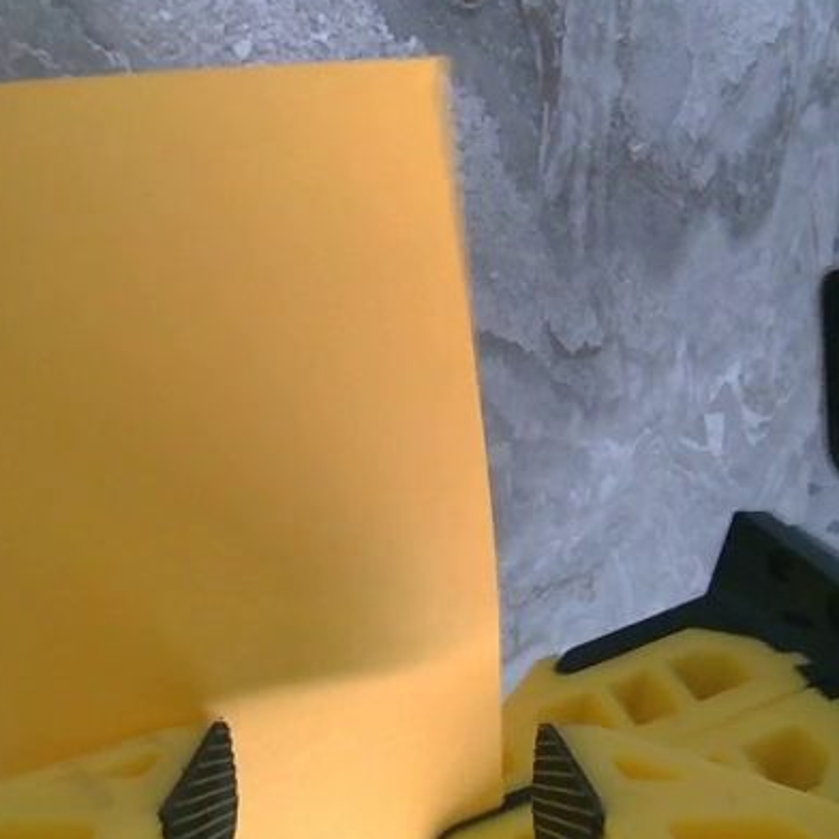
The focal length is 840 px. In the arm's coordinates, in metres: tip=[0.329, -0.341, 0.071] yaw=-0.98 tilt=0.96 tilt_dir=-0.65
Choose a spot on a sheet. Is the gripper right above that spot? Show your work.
Sheet: at (150, 414)
Going straight down, the gripper lands at: (283, 729)
Offset right in the picture ≈ -0.014 m
Offset up in the picture ≈ 0.040 m
Picture right, in the arm's axes = (cos(yaw), sin(yaw)) = (cos(-0.98), sin(-0.98)) = (0.557, -0.830)
Picture up, in the arm's axes = (-sin(yaw), cos(yaw)) = (0.830, 0.557)
Move = offset right * picture right + offset up * picture up = -0.014 * (0.557, -0.830) + 0.040 * (0.830, 0.557) = (0.025, 0.034) m
New position = tip + move = (0.329, -0.341) + (0.025, 0.034) = (0.354, -0.307) m
Distance to move = sqrt(0.025^2 + 0.034^2) = 0.042 m
Lined up (within 0.02 m)? 0.042 >= 0.02, so no
